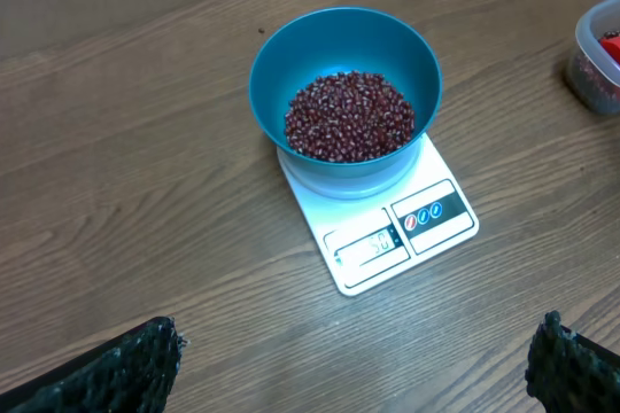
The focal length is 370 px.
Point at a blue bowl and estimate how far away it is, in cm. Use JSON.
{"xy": [342, 39], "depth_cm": 37.5}
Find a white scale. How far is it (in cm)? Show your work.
Pixel: (388, 218)
Endpoints: (308, 226), (444, 163)
Span in pixels = sqrt((444 - 308)^2 + (226 - 163)^2) = 150 px
Real span: about 15.2 cm
Distance = focal length * real span / span in pixels = 370 * 15.2 / 150 = 37.5 cm
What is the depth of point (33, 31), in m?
0.478
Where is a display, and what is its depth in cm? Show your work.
Pixel: (376, 244)
Endpoints: (341, 261), (391, 237)
Span in pixels = sqrt((391 - 341)^2 + (261 - 237)^2) = 55 px
Real span: about 5.3 cm
Distance = focal length * real span / span in pixels = 370 * 5.3 / 55 = 35.7 cm
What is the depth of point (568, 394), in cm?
8.3
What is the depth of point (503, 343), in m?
0.342
